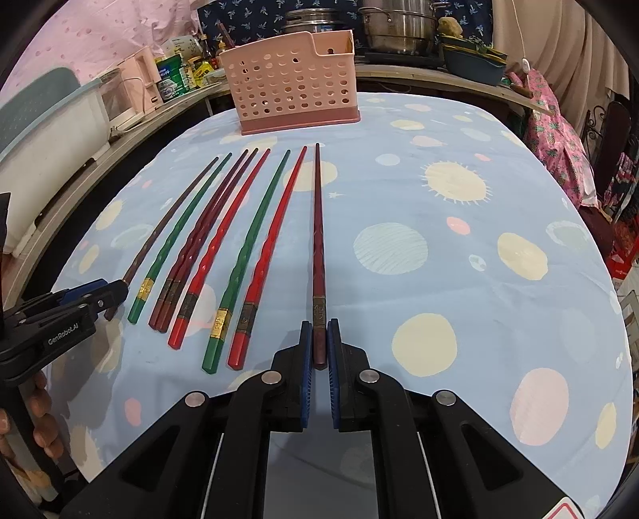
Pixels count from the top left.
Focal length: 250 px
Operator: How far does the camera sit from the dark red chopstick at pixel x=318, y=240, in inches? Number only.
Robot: 6.6
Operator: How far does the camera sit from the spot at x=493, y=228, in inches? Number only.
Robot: 6.1
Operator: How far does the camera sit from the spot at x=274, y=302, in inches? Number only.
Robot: 5.8
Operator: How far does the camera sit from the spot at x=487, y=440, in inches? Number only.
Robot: 1.6
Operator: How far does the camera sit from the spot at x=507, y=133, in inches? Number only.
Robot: 10.9
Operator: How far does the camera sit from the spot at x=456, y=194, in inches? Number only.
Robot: 7.2
